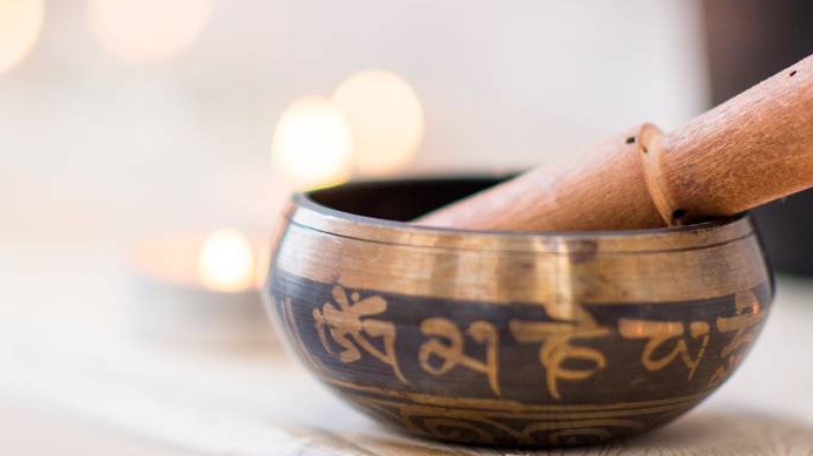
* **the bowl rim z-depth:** 34.9 centimeters
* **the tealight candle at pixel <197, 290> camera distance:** 45.2 centimeters
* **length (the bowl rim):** 8.1 centimeters
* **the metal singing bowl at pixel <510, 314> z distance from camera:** 34.6 centimeters
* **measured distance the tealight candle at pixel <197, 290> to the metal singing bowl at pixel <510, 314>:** 12.2 centimeters
